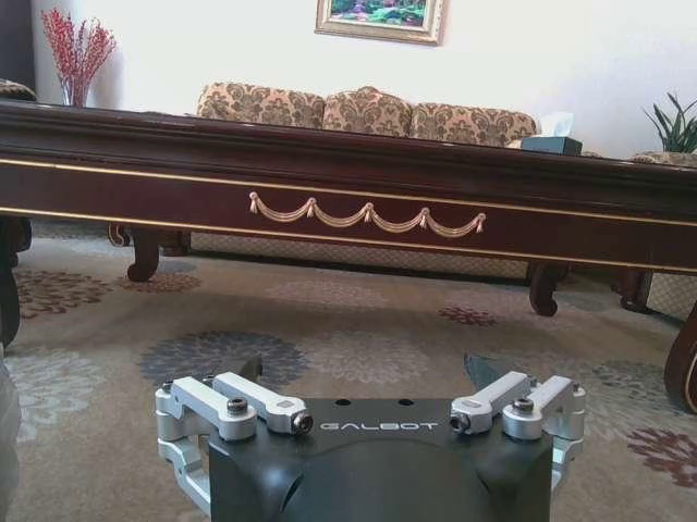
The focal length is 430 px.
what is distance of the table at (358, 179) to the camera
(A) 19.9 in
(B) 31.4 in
B
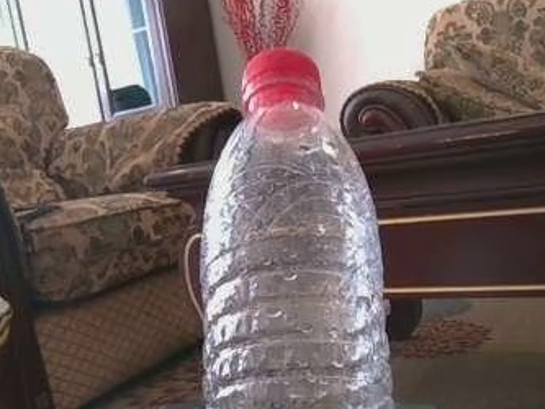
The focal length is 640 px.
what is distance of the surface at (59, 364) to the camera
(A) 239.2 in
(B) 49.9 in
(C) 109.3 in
B
